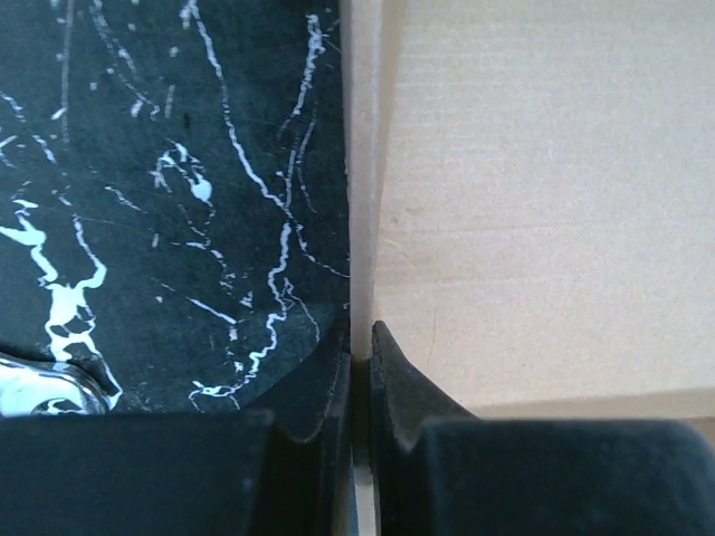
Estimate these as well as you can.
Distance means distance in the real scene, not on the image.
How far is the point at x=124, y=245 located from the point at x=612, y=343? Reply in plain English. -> The point at x=612, y=343 lies at a distance from the point at x=124, y=245 of about 18.7 centimeters.
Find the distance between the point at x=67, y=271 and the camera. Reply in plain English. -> Seen from the camera, the point at x=67, y=271 lies at a depth of 15.9 centimeters.
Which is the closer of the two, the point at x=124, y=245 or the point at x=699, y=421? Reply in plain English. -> Comparing how far the point at x=124, y=245 and the point at x=699, y=421 are from the camera, the nearer is the point at x=124, y=245.
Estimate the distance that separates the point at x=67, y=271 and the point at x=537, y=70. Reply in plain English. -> The real-world distance between the point at x=67, y=271 and the point at x=537, y=70 is approximately 16.1 centimeters.
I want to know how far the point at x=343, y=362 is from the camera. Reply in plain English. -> Judging by eye, the point at x=343, y=362 is 10.6 centimeters from the camera.
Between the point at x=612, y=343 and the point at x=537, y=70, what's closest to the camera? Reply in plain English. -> Of the point at x=612, y=343 and the point at x=537, y=70, the one in front from the camera's view is the point at x=537, y=70.
